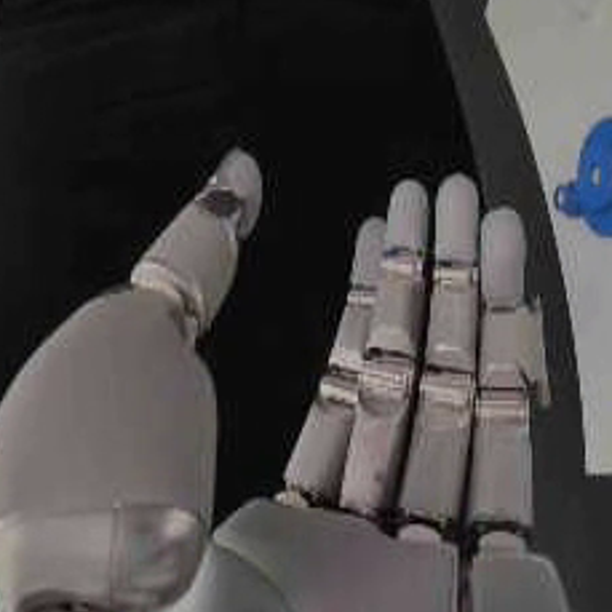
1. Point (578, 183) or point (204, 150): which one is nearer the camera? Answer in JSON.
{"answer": "point (578, 183)"}
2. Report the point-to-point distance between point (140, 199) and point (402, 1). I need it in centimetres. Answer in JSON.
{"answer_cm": 78.1}
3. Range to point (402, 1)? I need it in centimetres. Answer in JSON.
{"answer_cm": 81.2}
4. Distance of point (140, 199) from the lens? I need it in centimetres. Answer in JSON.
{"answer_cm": 74.9}
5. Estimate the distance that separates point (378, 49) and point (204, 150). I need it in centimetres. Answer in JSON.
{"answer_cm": 46.0}
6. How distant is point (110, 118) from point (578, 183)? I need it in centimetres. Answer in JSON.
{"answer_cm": 97.7}
